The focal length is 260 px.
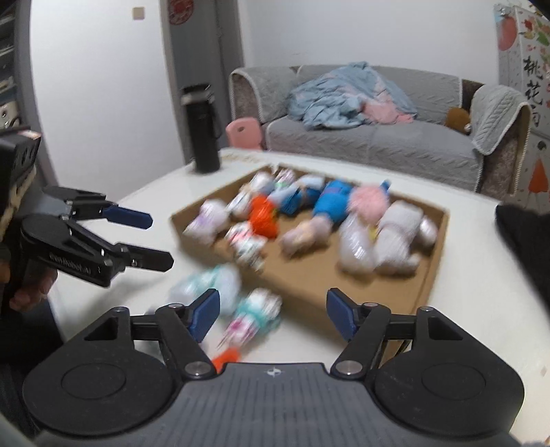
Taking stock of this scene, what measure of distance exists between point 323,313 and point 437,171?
1.120 m

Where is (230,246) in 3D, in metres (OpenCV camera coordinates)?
(-0.058, 0.018, 0.343)

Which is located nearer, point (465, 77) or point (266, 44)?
point (465, 77)

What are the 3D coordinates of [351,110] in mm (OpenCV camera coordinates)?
(418, -651, 1206)

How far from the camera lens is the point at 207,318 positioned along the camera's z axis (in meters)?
0.112

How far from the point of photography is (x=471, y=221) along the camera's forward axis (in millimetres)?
350

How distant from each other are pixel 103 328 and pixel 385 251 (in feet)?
0.869

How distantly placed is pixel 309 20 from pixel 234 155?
1606 millimetres

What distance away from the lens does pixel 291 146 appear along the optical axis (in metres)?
1.347

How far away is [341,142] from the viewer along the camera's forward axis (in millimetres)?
1186

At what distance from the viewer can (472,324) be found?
0.203m

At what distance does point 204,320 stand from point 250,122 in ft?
4.522

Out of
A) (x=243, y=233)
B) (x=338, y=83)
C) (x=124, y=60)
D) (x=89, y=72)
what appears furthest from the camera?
(x=338, y=83)

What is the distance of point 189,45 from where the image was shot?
5.782 ft

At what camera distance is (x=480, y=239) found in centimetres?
31.0

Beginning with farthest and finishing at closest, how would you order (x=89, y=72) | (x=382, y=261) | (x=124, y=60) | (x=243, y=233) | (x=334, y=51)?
(x=334, y=51)
(x=124, y=60)
(x=89, y=72)
(x=243, y=233)
(x=382, y=261)

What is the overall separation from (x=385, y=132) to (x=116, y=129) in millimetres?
1453

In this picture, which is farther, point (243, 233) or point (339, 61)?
point (339, 61)

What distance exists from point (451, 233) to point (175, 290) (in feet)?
1.293

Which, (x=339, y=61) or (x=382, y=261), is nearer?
(x=382, y=261)

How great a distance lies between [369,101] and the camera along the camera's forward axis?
1260mm

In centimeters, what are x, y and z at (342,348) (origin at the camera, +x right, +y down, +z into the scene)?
(6.4, 10.6, 21.3)

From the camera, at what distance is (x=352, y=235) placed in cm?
28.7
